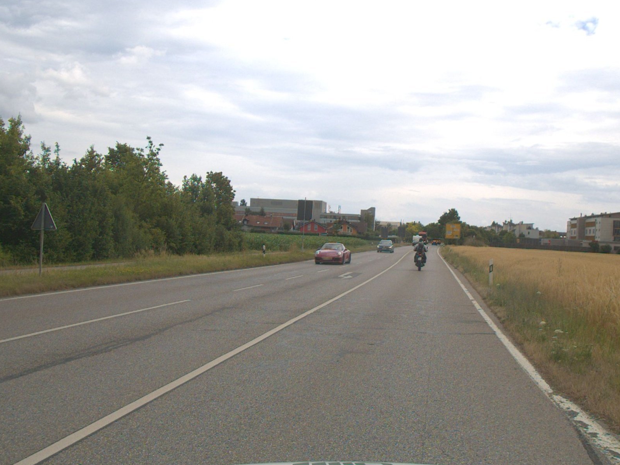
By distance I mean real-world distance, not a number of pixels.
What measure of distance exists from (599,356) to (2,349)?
7853mm

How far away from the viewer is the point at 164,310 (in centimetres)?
1245

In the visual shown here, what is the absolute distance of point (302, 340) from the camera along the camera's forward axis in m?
9.45

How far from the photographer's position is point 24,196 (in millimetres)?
27253

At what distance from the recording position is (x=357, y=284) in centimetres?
2125

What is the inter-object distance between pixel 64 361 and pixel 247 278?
15.2 m

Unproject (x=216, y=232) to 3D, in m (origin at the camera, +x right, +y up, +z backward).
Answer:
(-7.49, 0.00, -50.16)

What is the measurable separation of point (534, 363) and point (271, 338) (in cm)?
373

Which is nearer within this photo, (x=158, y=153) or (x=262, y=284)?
(x=262, y=284)

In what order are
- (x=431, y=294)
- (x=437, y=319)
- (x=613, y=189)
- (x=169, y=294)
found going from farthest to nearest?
(x=431, y=294) > (x=169, y=294) > (x=437, y=319) > (x=613, y=189)

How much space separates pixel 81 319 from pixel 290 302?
5.19 m

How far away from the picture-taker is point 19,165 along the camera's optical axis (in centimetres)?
2977

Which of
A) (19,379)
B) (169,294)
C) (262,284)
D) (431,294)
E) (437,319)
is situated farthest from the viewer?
(262,284)

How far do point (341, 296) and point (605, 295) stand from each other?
21.3ft

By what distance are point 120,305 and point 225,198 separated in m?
42.7

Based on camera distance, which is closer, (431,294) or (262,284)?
(431,294)

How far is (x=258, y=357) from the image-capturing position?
26.1 ft

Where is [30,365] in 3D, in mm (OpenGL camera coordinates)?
(-3156, -1433, -7124)

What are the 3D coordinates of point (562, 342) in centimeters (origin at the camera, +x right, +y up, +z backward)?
(373, -154, -929)

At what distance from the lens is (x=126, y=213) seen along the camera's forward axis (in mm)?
35108

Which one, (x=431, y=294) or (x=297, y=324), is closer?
(x=297, y=324)

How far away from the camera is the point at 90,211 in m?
31.9

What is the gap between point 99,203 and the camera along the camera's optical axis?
32.7 m
